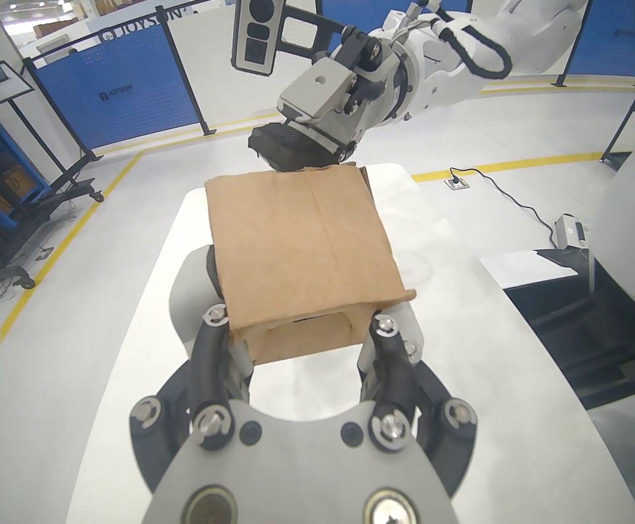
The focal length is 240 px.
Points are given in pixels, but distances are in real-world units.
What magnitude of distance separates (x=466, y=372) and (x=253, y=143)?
344mm

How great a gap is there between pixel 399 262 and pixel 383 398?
0.37 m

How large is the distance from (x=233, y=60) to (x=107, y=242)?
1939 millimetres

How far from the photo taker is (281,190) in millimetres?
115

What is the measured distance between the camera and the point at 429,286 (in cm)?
37.4

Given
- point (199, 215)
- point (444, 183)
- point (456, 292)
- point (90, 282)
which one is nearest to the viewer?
point (456, 292)

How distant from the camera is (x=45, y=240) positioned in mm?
1758

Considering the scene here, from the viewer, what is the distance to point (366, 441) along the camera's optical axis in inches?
2.24

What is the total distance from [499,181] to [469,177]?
0.609 ft

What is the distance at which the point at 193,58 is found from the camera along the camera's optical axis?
225.7cm

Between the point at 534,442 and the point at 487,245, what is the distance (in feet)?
3.98

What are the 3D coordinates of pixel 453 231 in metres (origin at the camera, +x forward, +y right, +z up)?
(0.448, 0.288, 0.066)

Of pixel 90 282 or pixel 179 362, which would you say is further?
pixel 90 282

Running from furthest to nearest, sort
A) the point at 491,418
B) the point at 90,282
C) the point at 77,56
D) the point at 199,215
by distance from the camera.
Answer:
1. the point at 77,56
2. the point at 90,282
3. the point at 199,215
4. the point at 491,418

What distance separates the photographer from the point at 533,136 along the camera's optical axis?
5.976 ft

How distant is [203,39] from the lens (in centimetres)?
214.3

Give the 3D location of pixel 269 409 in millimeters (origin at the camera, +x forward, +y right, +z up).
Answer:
(281, -41, -172)

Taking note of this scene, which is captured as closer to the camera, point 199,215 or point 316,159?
point 316,159

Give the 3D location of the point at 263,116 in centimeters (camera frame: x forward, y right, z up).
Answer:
(275.1, -47.0, 177.2)

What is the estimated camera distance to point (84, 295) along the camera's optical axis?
129.7 cm

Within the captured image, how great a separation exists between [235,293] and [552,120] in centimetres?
328.7

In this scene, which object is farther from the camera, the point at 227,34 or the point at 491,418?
the point at 227,34

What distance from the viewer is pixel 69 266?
4.896 feet
